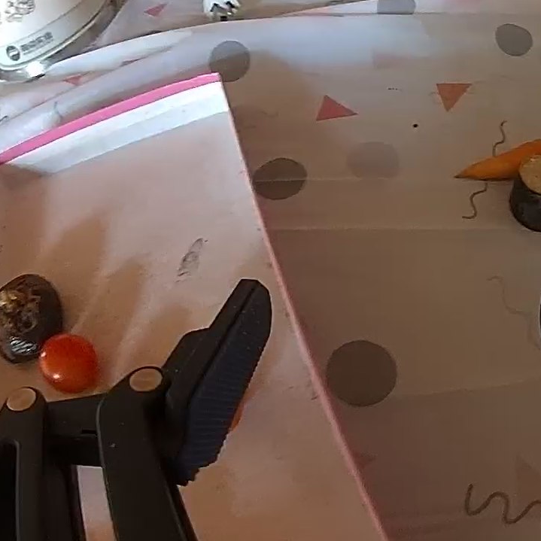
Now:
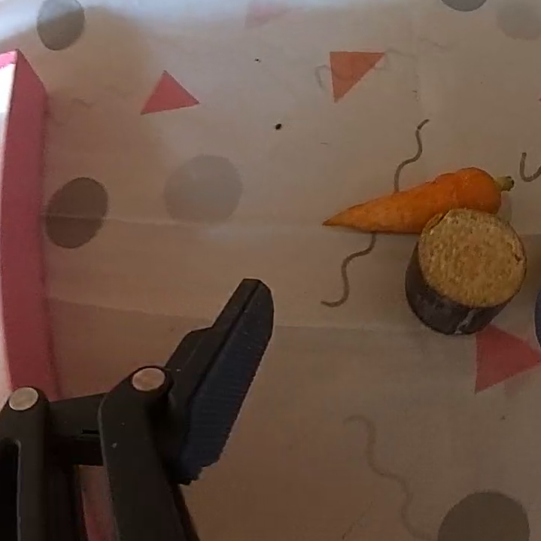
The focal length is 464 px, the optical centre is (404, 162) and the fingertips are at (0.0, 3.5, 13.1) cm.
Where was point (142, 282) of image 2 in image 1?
[343, 213]
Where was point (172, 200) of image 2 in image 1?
[354, 167]
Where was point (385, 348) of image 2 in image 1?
[504, 239]
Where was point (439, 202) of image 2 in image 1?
[524, 156]
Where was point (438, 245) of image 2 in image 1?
[530, 171]
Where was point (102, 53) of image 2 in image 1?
[270, 83]
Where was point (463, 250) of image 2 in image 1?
out of view
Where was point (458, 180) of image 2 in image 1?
[533, 145]
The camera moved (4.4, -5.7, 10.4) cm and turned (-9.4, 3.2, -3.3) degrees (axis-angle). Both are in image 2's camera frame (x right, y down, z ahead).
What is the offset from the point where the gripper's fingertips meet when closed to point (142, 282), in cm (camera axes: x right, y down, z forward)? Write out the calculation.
In image 1: (343, 213)
Lens distortion: too large to triangulate
Depth by eye ≈ 14.0 cm
Right of the camera ≈ -9.2 cm
Down from the camera ≈ 4.2 cm
Offset = (right, down, depth) − fingertips = (-9.2, 4.2, 14.0) − (0.0, 3.5, 13.1) = (-9.2, 0.7, 0.9) cm
Between the fingers? no
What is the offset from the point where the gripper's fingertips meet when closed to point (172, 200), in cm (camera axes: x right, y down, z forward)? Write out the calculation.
In image 1: (354, 167)
Lens distortion: too large to triangulate
Depth by eye ≈ 15.9 cm
Right of the camera ≈ -8.7 cm
Down from the camera ≈ 1.4 cm
Offset = (right, down, depth) − fingertips = (-8.7, 1.4, 15.9) − (0.0, 3.5, 13.1) = (-8.7, -2.1, 2.8) cm
Between the fingers? no
